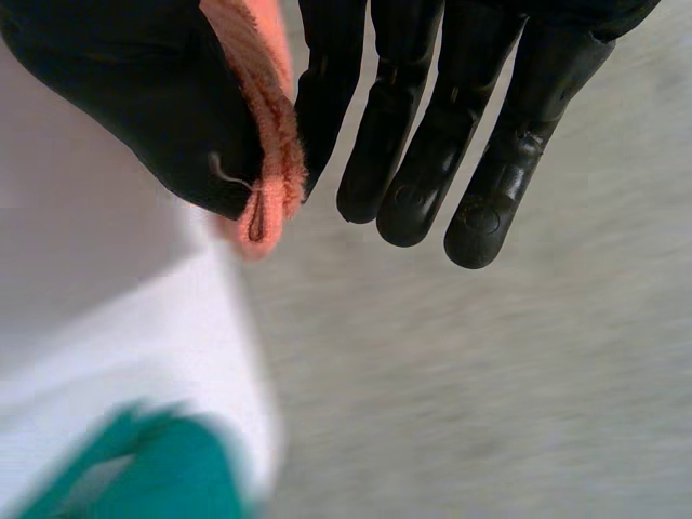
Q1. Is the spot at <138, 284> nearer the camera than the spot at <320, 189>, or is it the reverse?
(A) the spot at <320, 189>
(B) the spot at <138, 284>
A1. (B)

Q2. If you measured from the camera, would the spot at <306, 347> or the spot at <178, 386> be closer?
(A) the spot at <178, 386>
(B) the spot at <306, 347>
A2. (A)

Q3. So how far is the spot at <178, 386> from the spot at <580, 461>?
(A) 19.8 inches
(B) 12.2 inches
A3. (A)

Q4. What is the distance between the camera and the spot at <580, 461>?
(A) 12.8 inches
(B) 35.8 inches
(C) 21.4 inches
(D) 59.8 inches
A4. (C)

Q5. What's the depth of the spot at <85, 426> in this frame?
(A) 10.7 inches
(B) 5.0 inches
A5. (A)

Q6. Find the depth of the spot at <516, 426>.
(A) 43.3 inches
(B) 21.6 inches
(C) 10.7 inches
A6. (B)

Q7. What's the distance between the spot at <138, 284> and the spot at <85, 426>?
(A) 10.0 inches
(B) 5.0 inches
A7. (B)

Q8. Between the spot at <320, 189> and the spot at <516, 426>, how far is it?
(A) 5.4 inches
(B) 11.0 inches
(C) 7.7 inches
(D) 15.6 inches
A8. (D)

